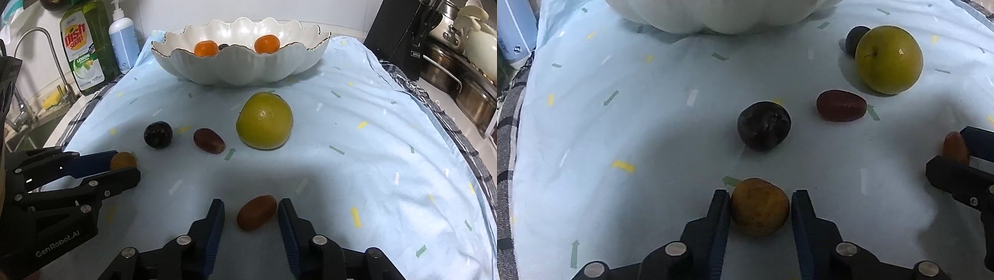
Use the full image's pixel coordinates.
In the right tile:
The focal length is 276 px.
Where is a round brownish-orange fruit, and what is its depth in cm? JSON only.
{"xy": [759, 212], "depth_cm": 10.9}
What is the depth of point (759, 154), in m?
0.149
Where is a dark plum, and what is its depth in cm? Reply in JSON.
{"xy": [764, 124], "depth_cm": 14.0}
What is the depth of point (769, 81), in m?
0.188
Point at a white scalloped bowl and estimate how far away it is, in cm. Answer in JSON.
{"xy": [737, 11], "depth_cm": 17.6}
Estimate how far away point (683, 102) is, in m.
0.175
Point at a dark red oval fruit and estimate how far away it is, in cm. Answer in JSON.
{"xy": [841, 105], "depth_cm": 15.9}
